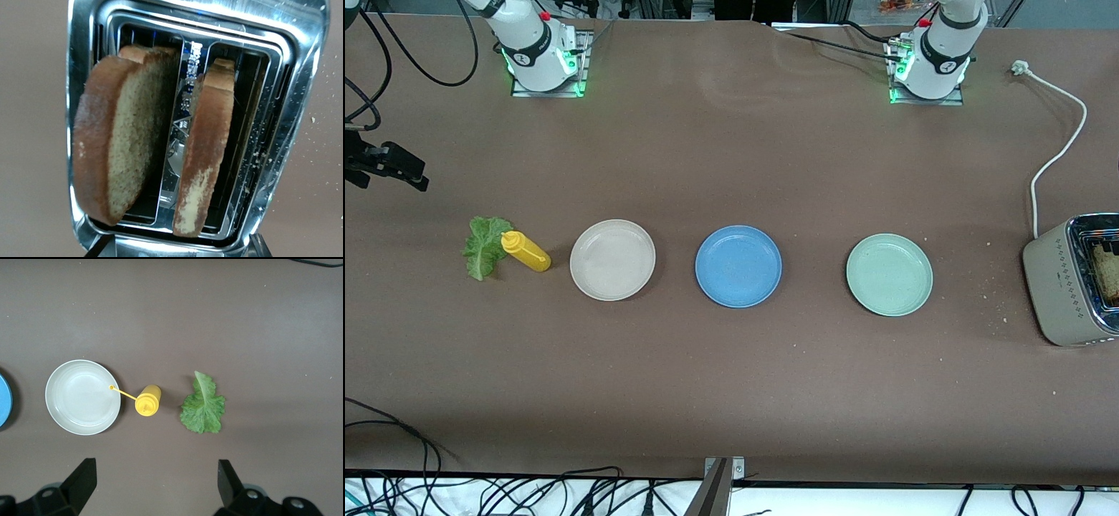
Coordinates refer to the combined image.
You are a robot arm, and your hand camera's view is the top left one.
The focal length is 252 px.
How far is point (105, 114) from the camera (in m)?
0.114
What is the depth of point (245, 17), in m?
0.136
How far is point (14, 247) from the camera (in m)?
0.442
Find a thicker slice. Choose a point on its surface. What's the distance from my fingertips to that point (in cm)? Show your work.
Where the fingertips would meet: pixel (182, 241), depth ≈ 16.4 cm
Thicker slice: pixel (121, 150), depth ≈ 13.3 cm
Ahead = object depth - fingertip depth = 13.3 - 16.4 = -3.1 cm
Right of the fingertips ≈ -3.0 cm
Down from the fingertips ≈ -6.0 cm
Straight-line distance = √(ahead² + right² + down²) = √((-3.1)² + (-3.0)² + (-6.0)²) = 7.4 cm
